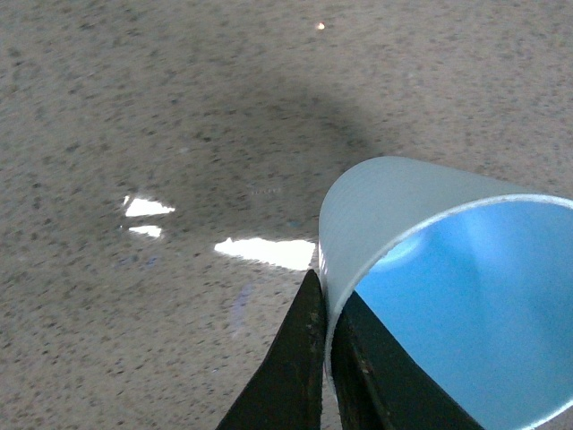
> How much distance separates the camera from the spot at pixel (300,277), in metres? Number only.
0.201
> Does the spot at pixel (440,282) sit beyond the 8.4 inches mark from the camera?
no
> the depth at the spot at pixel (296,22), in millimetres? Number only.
172
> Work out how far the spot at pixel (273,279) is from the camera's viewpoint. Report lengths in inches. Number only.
7.8
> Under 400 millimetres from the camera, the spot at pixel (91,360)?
yes
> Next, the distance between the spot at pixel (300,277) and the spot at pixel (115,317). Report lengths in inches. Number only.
3.9
